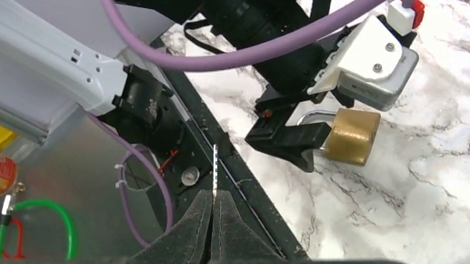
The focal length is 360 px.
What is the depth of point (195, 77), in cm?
61.6
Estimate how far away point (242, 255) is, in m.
0.08
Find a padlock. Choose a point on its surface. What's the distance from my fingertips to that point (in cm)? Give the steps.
Where the fingertips would meet: at (216, 199), depth ~ 14.9 cm
Padlock: at (354, 127), depth ~ 42.2 cm
Forward = object depth - fingertip depth = 42.2 - 14.9 = 27.3 cm
Right of the fingertips ~ 15.2 cm
Down from the fingertips ~ -4.8 cm
Distance = sqrt(forward**2 + right**2 + down**2) = sqrt(27.3**2 + 15.2**2 + (-4.8)**2) = 31.6 cm
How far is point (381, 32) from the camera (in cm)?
24.3
